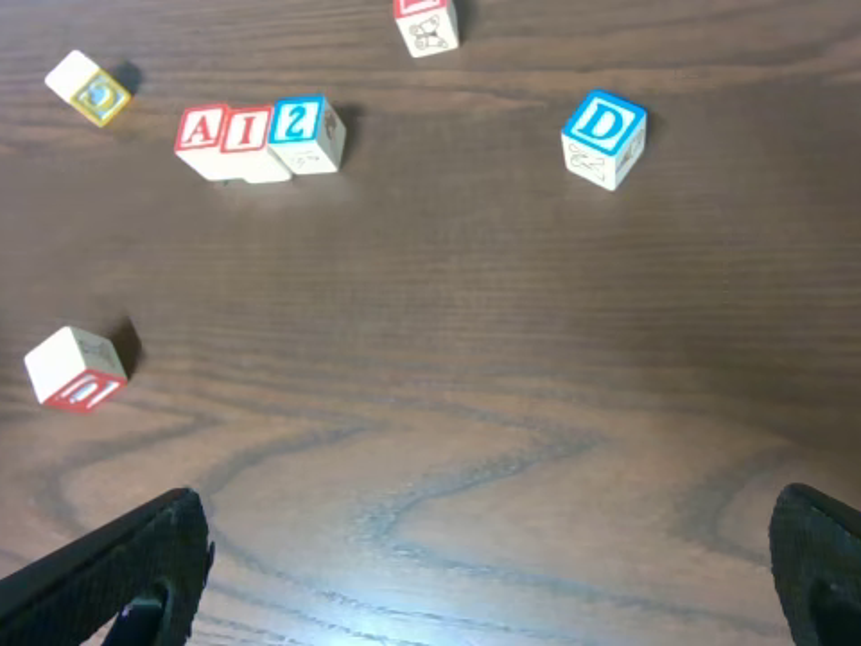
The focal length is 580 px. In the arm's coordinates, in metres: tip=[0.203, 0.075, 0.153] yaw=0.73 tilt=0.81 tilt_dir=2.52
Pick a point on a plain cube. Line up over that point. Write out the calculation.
Plain cube: at (424, 38)
Spot straight below the gripper: (570, 536)
Error right in the image ~ -0.070 m
Error up in the image ~ 0.271 m
Image right, in the arm's axes = (cos(yaw), sin(yaw)) = (cos(0.73), sin(0.73)) = (0.745, 0.667)
Image up, in the arm's axes = (-sin(yaw), cos(yaw)) = (-0.667, 0.745)
Move = error right * image right + error up * image up = -0.070 * (0.745, 0.667) + 0.271 * (-0.667, 0.745) = (-0.233, 0.155) m
New position = tip + move = (0.203, 0.075) + (-0.233, 0.155) = (-0.030, 0.230) m
Length of the move = sqrt((-0.233)**2 + 0.155**2) = 0.280 m
Lined up before the move (within 0.02 m)? 0.280 >= 0.02, so no
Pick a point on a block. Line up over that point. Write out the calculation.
Block: at (603, 133)
Spot straight below the gripper: (570, 536)
Error right in the image ~ 0.026 m
Error up in the image ~ 0.175 m
Image right, in the arm's axes = (cos(yaw), sin(yaw)) = (cos(0.73), sin(0.73)) = (0.745, 0.667)
Image up, in the arm's axes = (-sin(yaw), cos(yaw)) = (-0.667, 0.745)
Move = error right * image right + error up * image up = 0.026 * (0.745, 0.667) + 0.175 * (-0.667, 0.745) = (-0.097, 0.148) m
New position = tip + move = (0.203, 0.075) + (-0.097, 0.148) = (0.106, 0.223) m
Length of the move = sqrt((-0.097)**2 + 0.148**2) = 0.177 m
Lined up before the move (within 0.02 m)? 0.177 >= 0.02, so no
